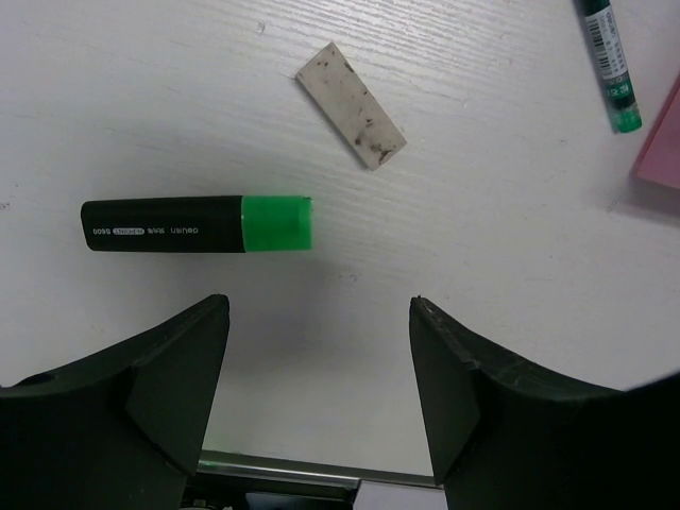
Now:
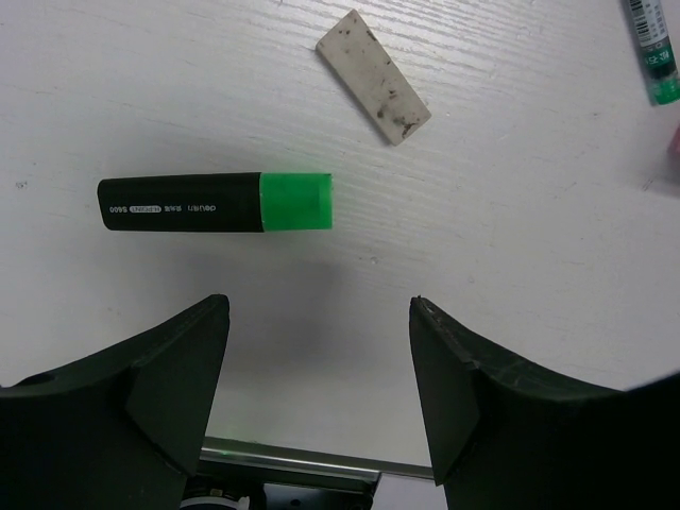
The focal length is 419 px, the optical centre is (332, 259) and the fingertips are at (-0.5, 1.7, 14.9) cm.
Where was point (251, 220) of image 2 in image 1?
[232, 241]
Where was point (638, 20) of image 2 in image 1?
[600, 55]
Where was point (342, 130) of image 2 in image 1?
[321, 154]
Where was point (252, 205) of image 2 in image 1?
[234, 227]
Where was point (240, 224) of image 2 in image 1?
[222, 245]
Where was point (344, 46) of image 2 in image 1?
[323, 76]
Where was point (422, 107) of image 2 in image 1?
[398, 135]
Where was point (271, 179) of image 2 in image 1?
[252, 201]
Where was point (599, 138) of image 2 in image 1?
[566, 163]
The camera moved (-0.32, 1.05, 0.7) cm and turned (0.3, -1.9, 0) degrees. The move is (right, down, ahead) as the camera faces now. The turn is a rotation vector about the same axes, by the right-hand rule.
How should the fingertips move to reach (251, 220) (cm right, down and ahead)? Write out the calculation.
In image 1: (232, 241)
Lens distortion: small
Without the rotation = (232, 241) rotated by (-0.3, 1.9, 0) degrees = (247, 243)
Disparity in y = 243 - 220 = 23 px
Pixels from centre = 243 - 259 = -16 px
Depth = (focal length * move down - pixels from centre * move ahead) / disparity = (419 * 1.05 - (-16) * 0.7) / 23 = (439.95 - (-11.2)) / 23 = 451.15 / 23 = 19.6 cm
Right of the camera = (x - centre x) * depth / focal length = (251 - 332) * 19.6 / 419 = -3.8 cm
Down from the camera = (y - centre y) * depth / focal length = (220 - 259) * 19.6 / 419 = -1.8 cm
From the fingertips = (right, down, depth) - fingertips = (-3.8, -1.8, 19.6) - (-0.5, 1.7, 14.9) = (-3.3, -3.5, 4.7) cm
Between the fingers? no
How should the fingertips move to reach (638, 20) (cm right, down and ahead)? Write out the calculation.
In image 1: (600, 55)
Lens distortion: small
Without the rotation = (600, 55) rotated by (-0.3, 1.9, 0) degrees = (619, 53)
Disparity in y = 53 - 20 = 33 px
Pixels from centre = 53 - 259 = -206 px
Depth = (focal length * move down - pixels from centre * move ahead) / disparity = (419 * 1.05 - (-206) * 0.7) / 33 = (439.95 - (-144.2)) / 33 = 584.15 / 33 = 17.7 cm
Right of the camera: about 13.1 cm
Down from the camera: about -10.2 cm
From the fingertips = (right, down, depth) - fingertips = (13.1, -10.2, 17.7) - (-0.5, 1.7, 14.9) = (13.6, -11.9, 2.8) cm
Between the fingers? no
